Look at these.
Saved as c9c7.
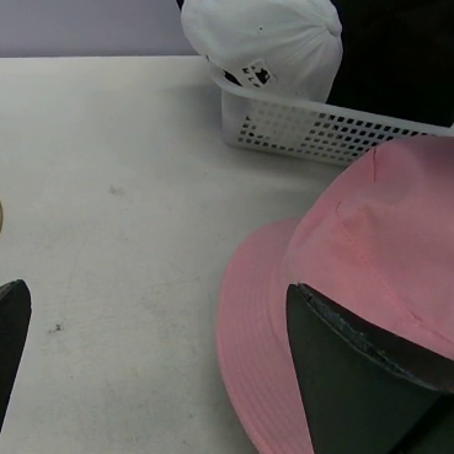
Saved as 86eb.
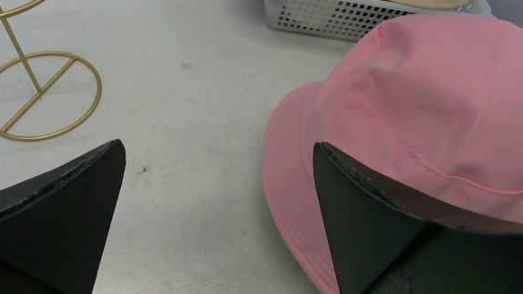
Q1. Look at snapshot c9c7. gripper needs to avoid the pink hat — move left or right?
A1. left

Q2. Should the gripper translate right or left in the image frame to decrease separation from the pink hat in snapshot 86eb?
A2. right

